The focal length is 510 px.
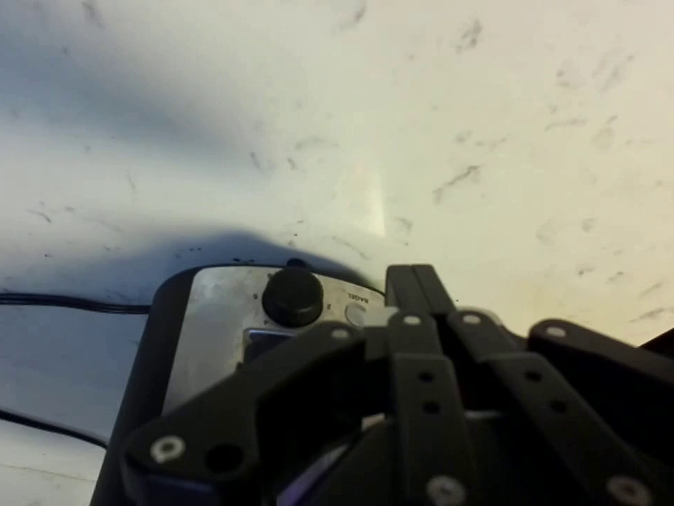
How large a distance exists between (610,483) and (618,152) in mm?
191

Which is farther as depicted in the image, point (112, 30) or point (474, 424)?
point (112, 30)

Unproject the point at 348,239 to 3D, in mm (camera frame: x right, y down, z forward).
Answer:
(6, -7, 270)

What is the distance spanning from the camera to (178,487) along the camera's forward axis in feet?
0.26

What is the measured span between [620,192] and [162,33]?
210mm

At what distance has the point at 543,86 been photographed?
0.20 metres

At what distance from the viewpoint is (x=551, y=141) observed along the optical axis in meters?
0.22

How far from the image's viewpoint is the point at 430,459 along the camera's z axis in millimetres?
74

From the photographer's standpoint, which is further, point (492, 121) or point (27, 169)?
point (27, 169)

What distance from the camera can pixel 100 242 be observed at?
0.912 ft

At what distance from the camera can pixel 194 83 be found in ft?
0.68

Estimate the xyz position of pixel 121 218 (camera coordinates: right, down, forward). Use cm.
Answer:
(-11.2, -1.8, 26.4)

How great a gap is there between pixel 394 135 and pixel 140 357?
150 millimetres

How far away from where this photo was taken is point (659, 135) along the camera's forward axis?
0.720ft

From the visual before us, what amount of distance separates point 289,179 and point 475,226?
96 mm

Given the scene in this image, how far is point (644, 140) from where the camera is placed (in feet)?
0.73

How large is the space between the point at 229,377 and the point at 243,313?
126mm

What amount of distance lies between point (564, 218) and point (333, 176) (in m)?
0.12

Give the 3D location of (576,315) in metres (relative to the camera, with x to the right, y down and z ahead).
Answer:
(0.142, 0.037, 0.312)

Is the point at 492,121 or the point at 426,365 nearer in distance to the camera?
the point at 426,365

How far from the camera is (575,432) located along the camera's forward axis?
0.267ft

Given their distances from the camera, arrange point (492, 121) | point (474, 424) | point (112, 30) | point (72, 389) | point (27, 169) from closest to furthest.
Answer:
point (474, 424) → point (112, 30) → point (492, 121) → point (27, 169) → point (72, 389)

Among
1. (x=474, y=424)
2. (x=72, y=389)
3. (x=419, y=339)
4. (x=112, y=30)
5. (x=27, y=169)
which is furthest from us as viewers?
(x=72, y=389)
